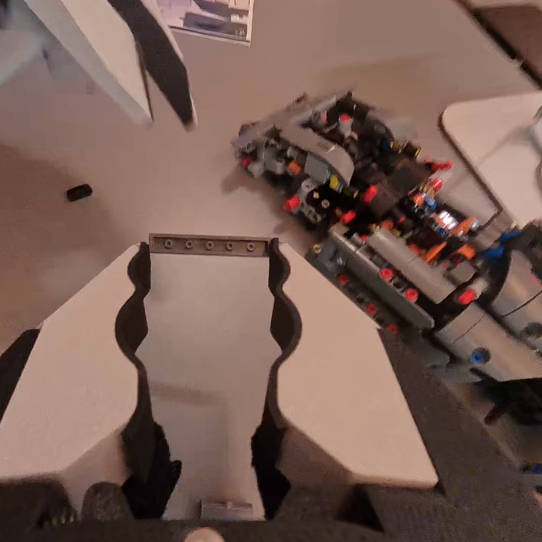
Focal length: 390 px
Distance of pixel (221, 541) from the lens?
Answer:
50 mm
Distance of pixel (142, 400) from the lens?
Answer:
71 mm
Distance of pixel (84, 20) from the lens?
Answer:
113 mm
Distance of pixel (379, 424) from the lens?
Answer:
74 mm
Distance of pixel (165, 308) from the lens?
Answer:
215 mm
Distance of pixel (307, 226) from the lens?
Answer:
271 mm
